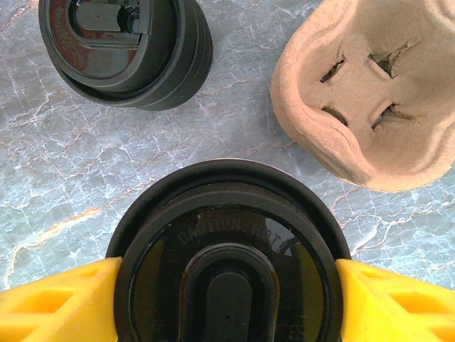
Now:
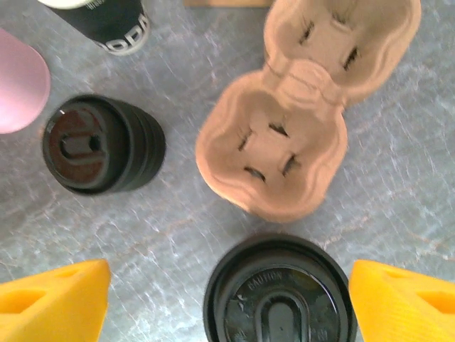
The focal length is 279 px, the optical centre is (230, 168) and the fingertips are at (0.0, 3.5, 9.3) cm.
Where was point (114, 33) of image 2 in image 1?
out of view
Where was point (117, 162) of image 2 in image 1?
[155, 57]
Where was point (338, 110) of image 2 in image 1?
out of view
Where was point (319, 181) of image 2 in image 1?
[450, 144]
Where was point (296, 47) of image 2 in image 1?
out of view
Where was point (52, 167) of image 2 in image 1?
[51, 45]
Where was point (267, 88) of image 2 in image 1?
out of view
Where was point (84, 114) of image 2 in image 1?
out of view
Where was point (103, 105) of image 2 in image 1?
out of view
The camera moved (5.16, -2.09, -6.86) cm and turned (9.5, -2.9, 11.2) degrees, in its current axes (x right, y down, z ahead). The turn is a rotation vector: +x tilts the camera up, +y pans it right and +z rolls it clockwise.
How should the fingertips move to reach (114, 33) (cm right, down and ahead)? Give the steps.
Same point in image 1: out of view, so can't triangulate
Depth ≈ 26.1 cm
Right of the camera ≈ -11.0 cm
Down from the camera ≈ -12.7 cm
Offset = (right, down, depth) - fingertips = (-11.0, -12.7, 26.1) - (0.0, 3.5, 9.3) = (-11.0, -16.2, 16.8) cm
Between the fingers? no
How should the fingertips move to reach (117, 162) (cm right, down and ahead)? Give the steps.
Same point in image 1: (155, 57)
Lens distortion: small
Without the rotation = (155, 57) rotated by (-9.5, 2.9, -11.2) degrees = (158, 123)
Parallax in x = 158 - 117 = 41 px
Pixels from centre = 158 - 230 = -72 px
Depth = (focal length × move right - pixels from centre × move ahead) / parallax = (279 × 5.16 - (-72) × (-6.86)) / 41 = (1439.64 - 493.92) / 41 = 945.72 / 41 = 23.1 cm
Right of the camera = (x - centre x) × depth / focal length = (117 - 230) × 23.1 / 279 = -9.4 cm
Down from the camera = (y - centre y) × depth / focal length = (162 - 168) × 23.1 / 279 = -0.5 cm
Offset = (right, down, depth) - fingertips = (-9.4, -0.5, 23.1) - (0.0, 3.5, 9.3) = (-9.4, -4.0, 13.8) cm
Between the fingers? no
